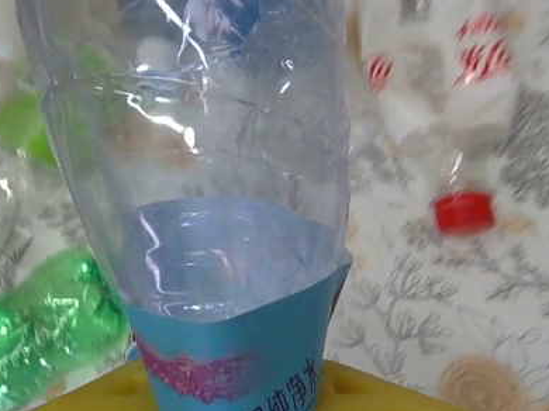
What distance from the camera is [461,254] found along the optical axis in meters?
0.305

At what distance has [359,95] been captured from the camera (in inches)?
13.51

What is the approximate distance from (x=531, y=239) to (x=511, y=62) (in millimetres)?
97

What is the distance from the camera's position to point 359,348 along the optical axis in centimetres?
29.9

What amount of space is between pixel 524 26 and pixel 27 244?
341mm

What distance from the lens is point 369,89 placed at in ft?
1.127

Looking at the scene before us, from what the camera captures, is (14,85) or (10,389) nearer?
(10,389)

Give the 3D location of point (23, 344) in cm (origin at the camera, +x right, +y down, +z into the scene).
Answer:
(-12.7, 7.0, 27.1)

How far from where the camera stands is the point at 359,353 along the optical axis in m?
0.298

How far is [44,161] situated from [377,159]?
0.196 metres

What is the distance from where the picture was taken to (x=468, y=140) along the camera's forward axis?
300 mm

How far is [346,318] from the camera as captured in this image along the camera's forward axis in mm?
304

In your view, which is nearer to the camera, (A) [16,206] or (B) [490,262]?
(B) [490,262]

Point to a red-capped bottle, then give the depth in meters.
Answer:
[452,96], 0.311 meters

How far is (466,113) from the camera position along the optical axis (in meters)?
0.304

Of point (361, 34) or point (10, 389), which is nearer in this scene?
point (10, 389)

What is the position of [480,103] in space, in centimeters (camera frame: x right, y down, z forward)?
(11.1, -5.6, 30.5)

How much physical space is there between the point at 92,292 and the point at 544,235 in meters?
0.239
